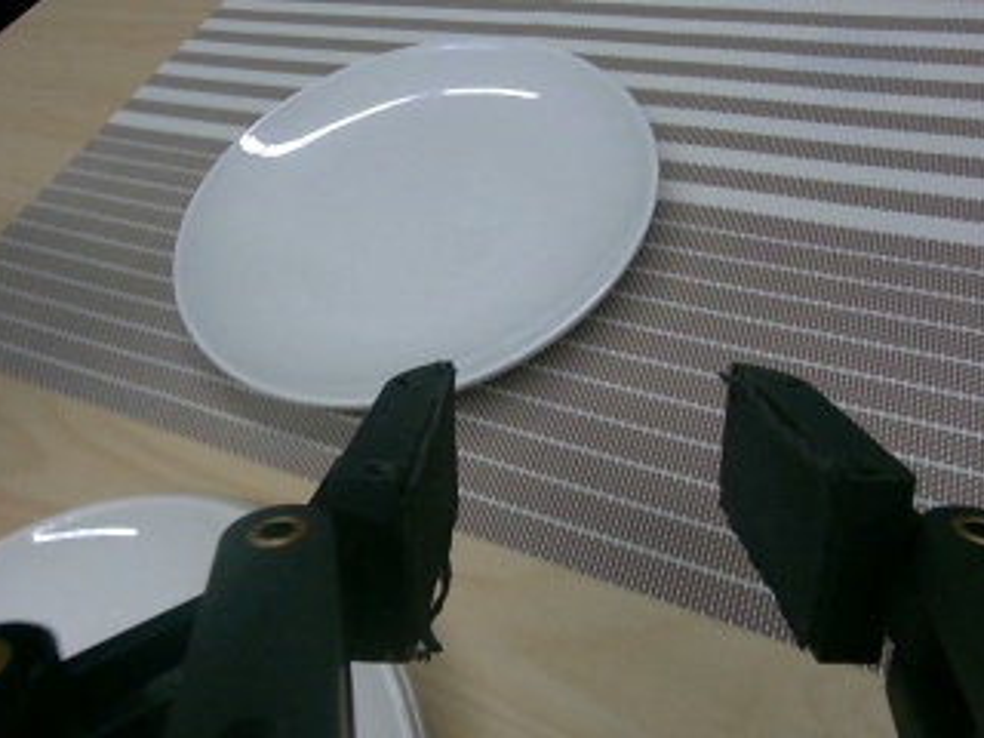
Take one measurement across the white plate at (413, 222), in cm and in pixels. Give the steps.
Real span ≈ 19.7 cm
Edges: (174, 271), (656, 172)
Span in the image = √((656 - 174)² + (271 - 172)²) = 492 px
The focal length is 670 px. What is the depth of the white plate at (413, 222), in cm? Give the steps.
Distance from the camera = focal length · real span / span in the image = 670 · 19.7 / 492 = 26.8 cm
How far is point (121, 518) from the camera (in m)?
0.208
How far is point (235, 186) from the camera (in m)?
0.303
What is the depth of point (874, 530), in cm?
7.0
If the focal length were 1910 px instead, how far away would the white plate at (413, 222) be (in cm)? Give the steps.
Distance from the camera = focal length · real span / span in the image = 1910 · 19.7 / 492 = 76.5 cm
